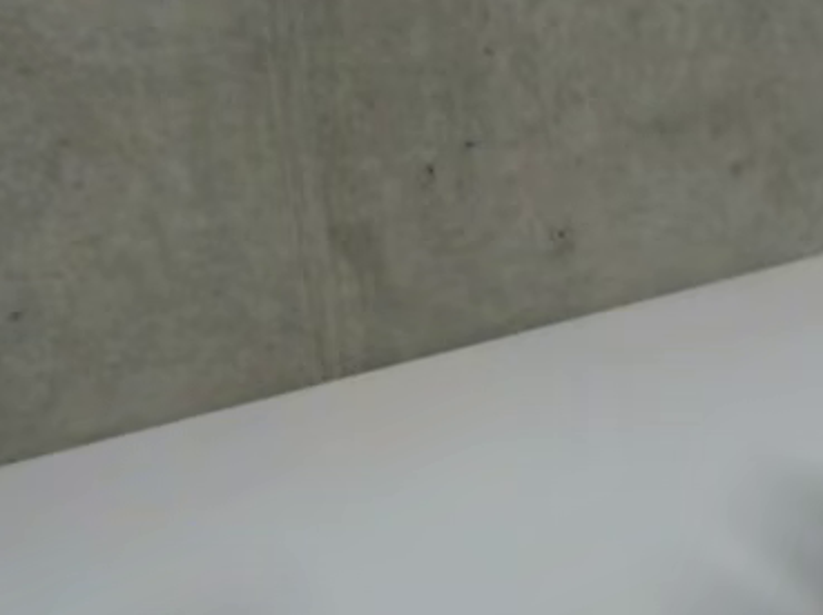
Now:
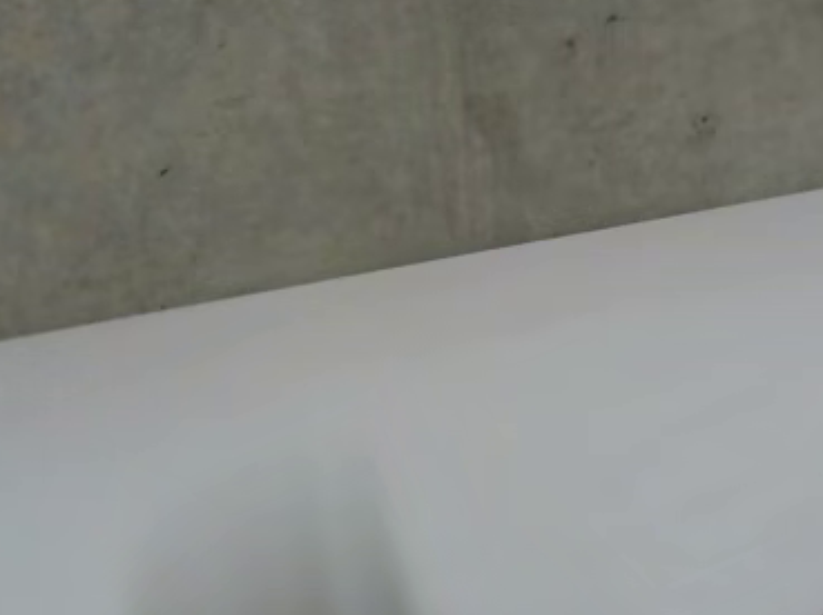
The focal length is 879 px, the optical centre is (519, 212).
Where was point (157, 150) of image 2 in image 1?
[7, 294]
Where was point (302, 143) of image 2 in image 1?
[164, 279]
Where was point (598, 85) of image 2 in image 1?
[459, 208]
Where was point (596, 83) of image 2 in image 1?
[457, 206]
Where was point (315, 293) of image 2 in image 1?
[181, 431]
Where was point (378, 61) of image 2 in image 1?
[241, 194]
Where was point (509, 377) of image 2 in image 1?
[386, 504]
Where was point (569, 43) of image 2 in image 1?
[429, 169]
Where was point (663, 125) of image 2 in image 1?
[523, 243]
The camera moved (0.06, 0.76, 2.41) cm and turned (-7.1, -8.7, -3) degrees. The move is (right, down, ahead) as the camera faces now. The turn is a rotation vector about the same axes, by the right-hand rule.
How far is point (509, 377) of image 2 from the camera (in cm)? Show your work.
Match in image 1: (386, 504)
Lens distortion: small
Without the rotation = (386, 504) rotated by (7.1, 8.7, 3) degrees = (511, 381)
Parallax in y = 381 - 377 = 4 px, too small to triangulate
Depth by eye ~ 47.5 cm
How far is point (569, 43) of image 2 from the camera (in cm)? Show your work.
Match in image 1: (429, 169)
Lens distortion: small
Without the rotation = (429, 169) rotated by (7.1, 8.7, 3) degrees = (568, 58)
Parallax in y = 58 - 43 = 15 px
Pixels from centre = 58 - 212 = -154 px
Depth = (focal length * move down - pixels from centre * move ahead) / parallax = (879 * 0.76 - (-154) * 2.41) / 15 = (668.04 - (-371.14)) / 15 = 1039.18 / 15 = 69.3 cm
